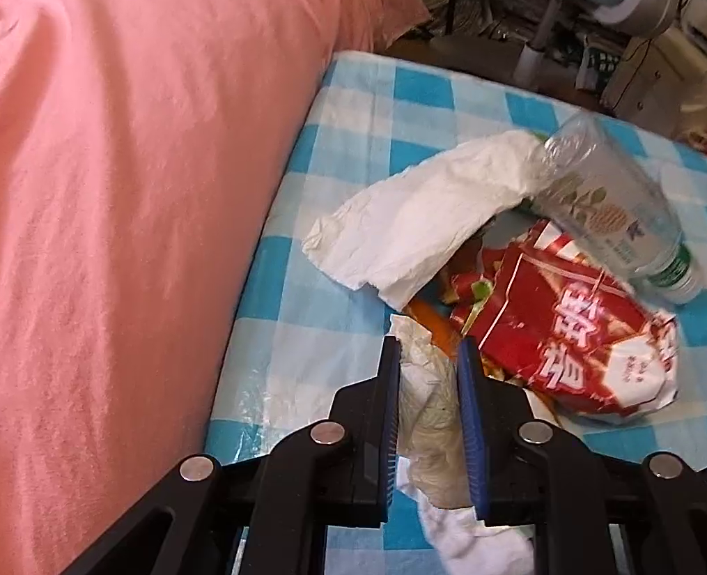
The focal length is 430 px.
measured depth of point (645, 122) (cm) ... 98.9
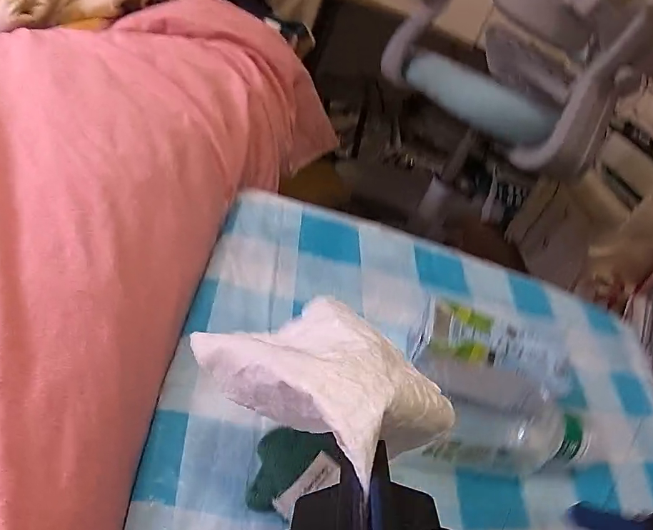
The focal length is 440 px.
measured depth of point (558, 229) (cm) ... 120.9
